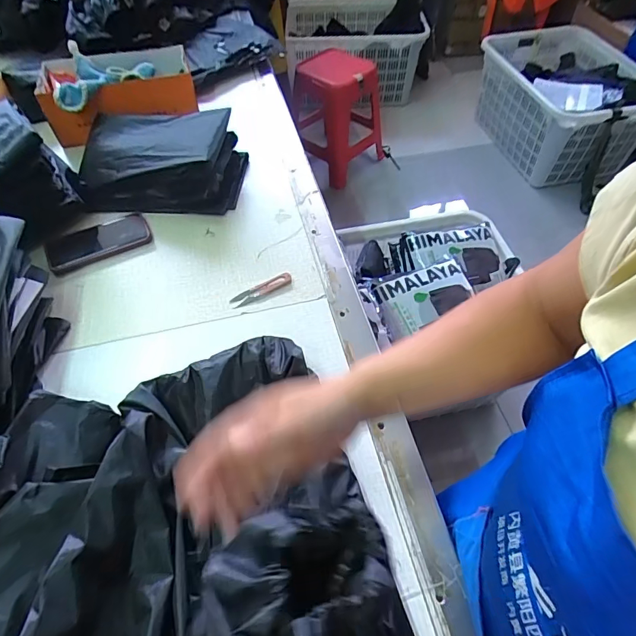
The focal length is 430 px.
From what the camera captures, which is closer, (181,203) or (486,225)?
(181,203)

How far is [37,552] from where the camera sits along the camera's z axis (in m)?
0.426

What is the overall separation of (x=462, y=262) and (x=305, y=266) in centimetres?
76.5

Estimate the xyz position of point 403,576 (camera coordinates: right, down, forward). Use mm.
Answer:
(90, 272, 454)

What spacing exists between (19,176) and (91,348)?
0.292m

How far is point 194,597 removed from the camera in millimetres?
440

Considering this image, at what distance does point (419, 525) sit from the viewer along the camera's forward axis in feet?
1.593

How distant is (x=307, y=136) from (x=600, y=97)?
1582 millimetres

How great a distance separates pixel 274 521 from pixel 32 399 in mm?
460

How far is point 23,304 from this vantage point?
61.7 centimetres

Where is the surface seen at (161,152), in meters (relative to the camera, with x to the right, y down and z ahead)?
(-0.275, -0.291, 0.762)

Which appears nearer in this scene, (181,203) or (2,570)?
(2,570)

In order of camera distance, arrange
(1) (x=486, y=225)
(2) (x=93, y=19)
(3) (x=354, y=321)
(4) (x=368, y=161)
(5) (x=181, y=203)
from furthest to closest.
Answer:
(4) (x=368, y=161) > (1) (x=486, y=225) > (2) (x=93, y=19) > (5) (x=181, y=203) > (3) (x=354, y=321)

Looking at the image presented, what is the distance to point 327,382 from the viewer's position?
35.6 cm

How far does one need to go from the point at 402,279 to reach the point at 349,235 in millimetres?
349

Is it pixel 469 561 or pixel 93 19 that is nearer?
pixel 469 561

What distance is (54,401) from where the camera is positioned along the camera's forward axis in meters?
0.536

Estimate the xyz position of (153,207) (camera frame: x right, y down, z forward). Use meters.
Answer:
(-0.303, -0.203, 0.800)

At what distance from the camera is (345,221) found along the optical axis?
264.1 centimetres

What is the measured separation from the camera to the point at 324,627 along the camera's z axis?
0.568 ft

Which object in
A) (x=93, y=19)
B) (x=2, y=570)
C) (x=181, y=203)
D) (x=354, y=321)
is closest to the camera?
(x=2, y=570)

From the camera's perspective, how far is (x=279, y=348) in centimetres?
54.5

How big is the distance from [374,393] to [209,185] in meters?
0.565
